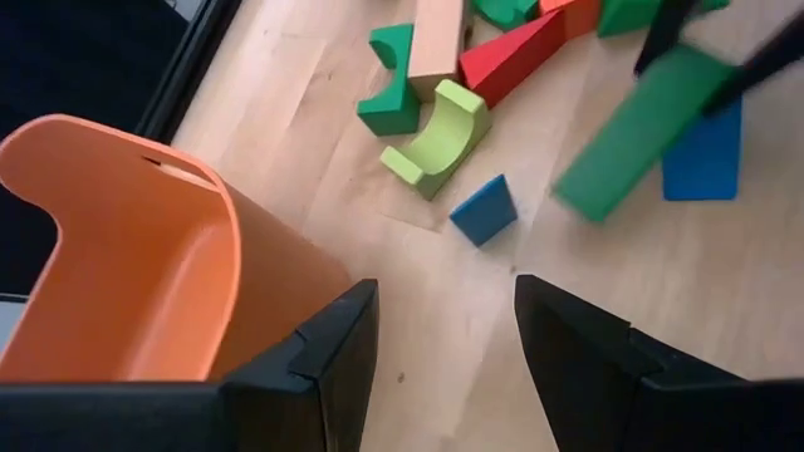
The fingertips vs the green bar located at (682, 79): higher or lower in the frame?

The fingertips are lower in the frame.

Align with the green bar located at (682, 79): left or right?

Aligning the TCP with the green bar located at (682, 79) requires a shift to the right.

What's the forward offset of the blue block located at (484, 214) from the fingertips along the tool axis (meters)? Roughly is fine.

The forward distance from the fingertips along the gripper's pointing direction to the blue block located at (484, 214) is 0.09 m.

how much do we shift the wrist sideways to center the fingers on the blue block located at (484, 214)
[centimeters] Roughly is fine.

The off-center distance of the blue block located at (484, 214) from the gripper centerline is 3 cm right.

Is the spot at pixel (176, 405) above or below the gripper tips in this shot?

In the shot, the spot at pixel (176, 405) is below the gripper tips.

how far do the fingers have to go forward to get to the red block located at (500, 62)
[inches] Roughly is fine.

Along the gripper's pointing direction, the red block located at (500, 62) lies ahead of the fingertips by 6 in.

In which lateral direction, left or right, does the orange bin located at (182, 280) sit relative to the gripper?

For alignment with the orange bin located at (182, 280), the direction of travel is left.

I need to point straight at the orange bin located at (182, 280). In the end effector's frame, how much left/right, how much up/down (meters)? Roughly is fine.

The sideways and vertical offset from the gripper's axis to the orange bin located at (182, 280) is 0.17 m left and 0.08 m down.

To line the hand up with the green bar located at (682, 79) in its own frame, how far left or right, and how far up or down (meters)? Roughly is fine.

In the gripper frame, pointing the fingers straight at the green bar located at (682, 79) calls for a shift of 0.09 m right and 0.06 m up.

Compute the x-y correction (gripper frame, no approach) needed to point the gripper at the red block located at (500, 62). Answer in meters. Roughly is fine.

Aligning the claw with the red block located at (500, 62) in the gripper's frame takes 0.04 m right and 0.07 m up.

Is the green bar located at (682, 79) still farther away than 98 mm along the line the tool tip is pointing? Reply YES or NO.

NO

